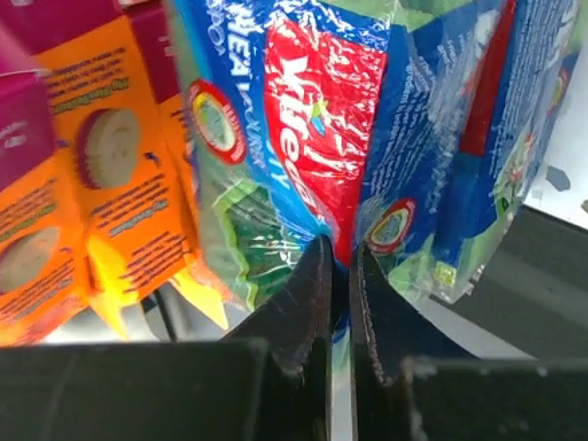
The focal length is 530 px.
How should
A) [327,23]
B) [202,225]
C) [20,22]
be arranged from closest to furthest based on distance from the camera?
[327,23]
[20,22]
[202,225]

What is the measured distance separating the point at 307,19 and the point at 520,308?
0.950 feet

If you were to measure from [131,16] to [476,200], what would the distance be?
0.426 feet

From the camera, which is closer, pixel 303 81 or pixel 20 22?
pixel 303 81

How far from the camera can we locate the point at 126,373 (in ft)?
0.11

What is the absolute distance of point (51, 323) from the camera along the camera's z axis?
0.21 metres

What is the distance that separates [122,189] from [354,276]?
110 mm

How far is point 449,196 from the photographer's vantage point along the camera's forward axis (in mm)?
178

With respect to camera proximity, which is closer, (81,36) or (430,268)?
(81,36)

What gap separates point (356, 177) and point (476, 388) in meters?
0.09

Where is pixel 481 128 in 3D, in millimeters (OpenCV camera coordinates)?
(59, -29, 160)

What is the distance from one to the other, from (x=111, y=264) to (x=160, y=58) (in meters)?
0.08

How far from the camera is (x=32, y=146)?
136 millimetres

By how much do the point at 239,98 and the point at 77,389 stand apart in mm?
103

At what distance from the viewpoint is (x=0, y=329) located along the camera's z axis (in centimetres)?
18.6

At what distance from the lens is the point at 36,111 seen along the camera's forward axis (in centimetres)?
13.0

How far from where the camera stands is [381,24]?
0.306ft

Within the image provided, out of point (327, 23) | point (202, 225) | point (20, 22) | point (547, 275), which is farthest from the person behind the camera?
point (547, 275)

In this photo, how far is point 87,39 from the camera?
0.17 meters

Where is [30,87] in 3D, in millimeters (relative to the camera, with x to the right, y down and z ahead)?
(-60, -30, 124)

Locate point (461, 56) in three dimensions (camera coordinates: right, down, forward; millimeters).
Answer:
(39, -38, 117)

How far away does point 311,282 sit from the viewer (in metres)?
0.11

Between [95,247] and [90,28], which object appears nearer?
[90,28]
